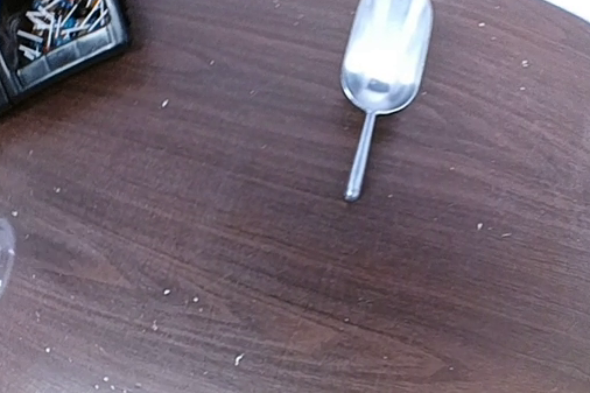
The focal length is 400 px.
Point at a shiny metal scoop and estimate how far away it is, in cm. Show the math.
Pixel: (390, 34)
Opposite edges: (342, 82), (411, 100)
Size in the image = √((411 − 342)² + (100 − 82)²) = 71 px
True size ≈ 5.1 cm
Depth = focal length × true size / size in the image = 400 × 5.1 / 71 = 28.7 cm
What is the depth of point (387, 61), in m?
0.264
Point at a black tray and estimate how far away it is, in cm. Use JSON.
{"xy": [105, 42], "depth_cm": 26.2}
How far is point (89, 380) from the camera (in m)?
0.225
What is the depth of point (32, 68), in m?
0.243
